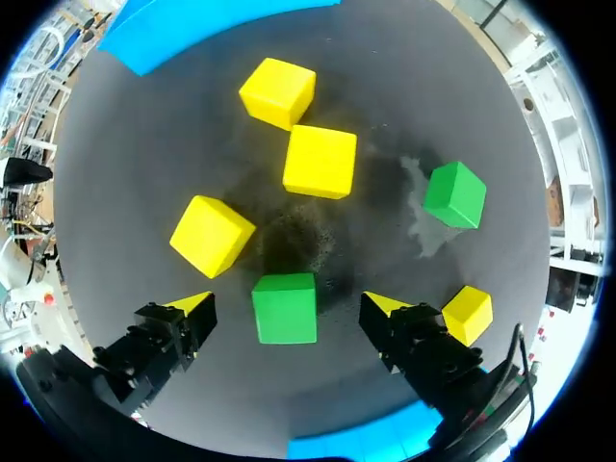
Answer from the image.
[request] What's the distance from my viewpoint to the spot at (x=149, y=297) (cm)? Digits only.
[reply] 12.4
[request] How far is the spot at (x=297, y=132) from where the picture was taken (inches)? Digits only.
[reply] 3.3
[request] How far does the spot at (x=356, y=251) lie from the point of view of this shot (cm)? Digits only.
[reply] 11.0
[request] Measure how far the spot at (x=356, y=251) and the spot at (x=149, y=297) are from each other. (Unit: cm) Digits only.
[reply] 15.8
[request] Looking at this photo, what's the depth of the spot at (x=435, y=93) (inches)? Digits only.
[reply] 4.0
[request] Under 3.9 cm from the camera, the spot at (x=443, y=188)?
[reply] no
